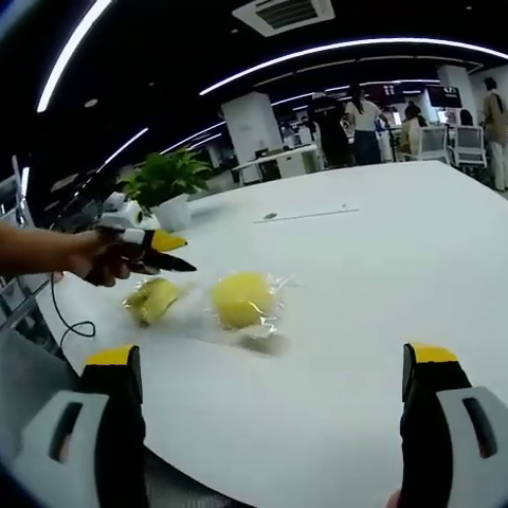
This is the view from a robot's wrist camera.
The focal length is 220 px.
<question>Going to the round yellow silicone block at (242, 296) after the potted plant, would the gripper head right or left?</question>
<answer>Right</answer>
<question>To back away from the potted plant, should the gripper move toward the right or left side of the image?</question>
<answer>Right</answer>
